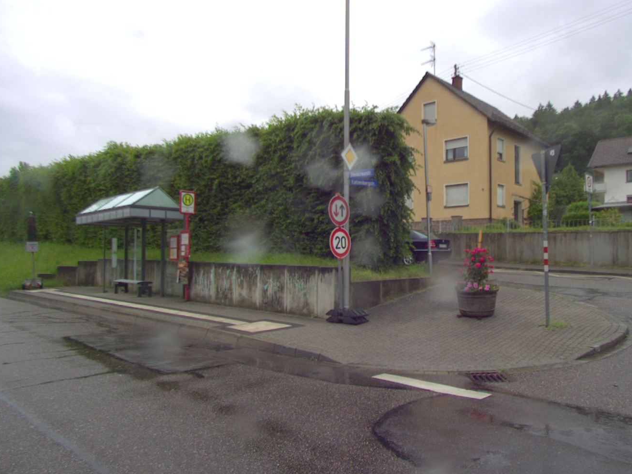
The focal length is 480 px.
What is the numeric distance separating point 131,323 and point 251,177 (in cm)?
583

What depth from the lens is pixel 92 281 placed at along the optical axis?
20.2 m

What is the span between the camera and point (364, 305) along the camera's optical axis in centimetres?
1000

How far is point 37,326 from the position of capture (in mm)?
10473

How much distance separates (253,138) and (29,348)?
8.56 meters

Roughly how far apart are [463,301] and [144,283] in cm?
1057

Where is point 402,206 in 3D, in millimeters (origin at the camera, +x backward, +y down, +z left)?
(-11928, -753, -2188)

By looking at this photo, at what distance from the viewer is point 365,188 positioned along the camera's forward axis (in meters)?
11.3

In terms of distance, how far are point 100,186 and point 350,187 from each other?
14.5 metres

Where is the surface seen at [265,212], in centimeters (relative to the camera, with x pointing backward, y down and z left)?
(-1478, -71, 149)

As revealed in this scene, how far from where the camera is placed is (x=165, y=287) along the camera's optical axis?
15682 millimetres

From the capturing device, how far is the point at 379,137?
1141 centimetres

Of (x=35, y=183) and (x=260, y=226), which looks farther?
(x=35, y=183)

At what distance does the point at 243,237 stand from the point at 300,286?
19.2 ft

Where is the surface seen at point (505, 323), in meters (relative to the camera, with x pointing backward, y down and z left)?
(-8.20, 1.49, -3.36)

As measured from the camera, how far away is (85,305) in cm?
1390

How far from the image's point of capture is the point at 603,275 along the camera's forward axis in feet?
47.0

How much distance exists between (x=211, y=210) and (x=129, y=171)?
18.6 feet

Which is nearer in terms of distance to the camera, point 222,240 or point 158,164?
point 222,240

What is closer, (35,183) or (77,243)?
(77,243)

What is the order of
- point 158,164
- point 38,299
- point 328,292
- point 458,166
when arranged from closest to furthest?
point 328,292 → point 38,299 → point 158,164 → point 458,166

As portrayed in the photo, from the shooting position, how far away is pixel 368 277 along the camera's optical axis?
34.1 feet

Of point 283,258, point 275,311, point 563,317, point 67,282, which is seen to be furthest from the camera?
point 67,282
